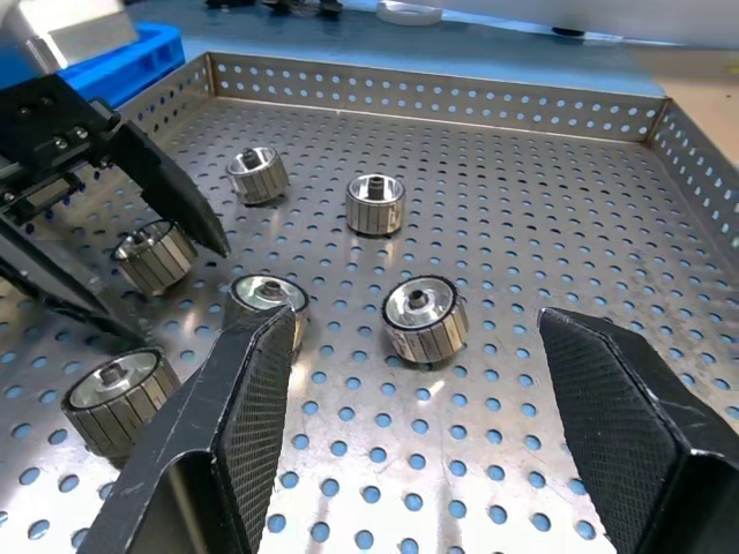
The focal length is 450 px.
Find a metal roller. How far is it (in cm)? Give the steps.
Pixel: (424, 316)
Endpoints: (410, 279), (441, 360)
Size in pixels = √((441 − 410)² + (360 − 279)²) = 87 px
Actual size ≈ 4.0 cm
Distance from the camera = focal length × actual size / size in pixels = 450 × 4.0 / 87 = 20.7 cm
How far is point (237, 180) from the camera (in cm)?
28.2
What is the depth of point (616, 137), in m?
0.398
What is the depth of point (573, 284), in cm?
25.1
